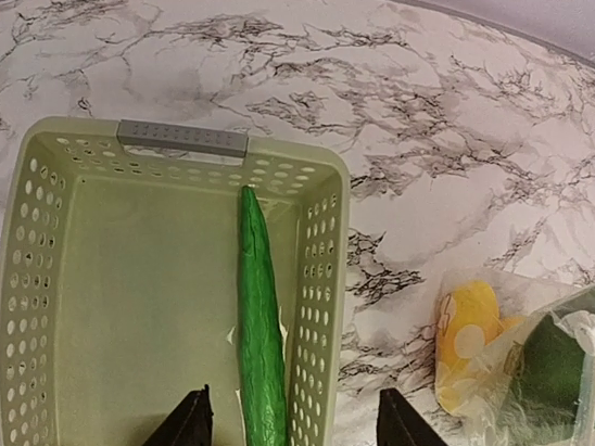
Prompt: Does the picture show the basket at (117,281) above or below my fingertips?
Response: above

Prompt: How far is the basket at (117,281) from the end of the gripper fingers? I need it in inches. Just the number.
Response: 8.4

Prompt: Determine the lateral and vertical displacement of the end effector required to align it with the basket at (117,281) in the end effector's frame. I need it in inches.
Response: 5.3 to the left and 2.6 down

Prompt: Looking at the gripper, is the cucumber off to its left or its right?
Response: left

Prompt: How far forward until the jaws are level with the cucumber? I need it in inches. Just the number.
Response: 5.0

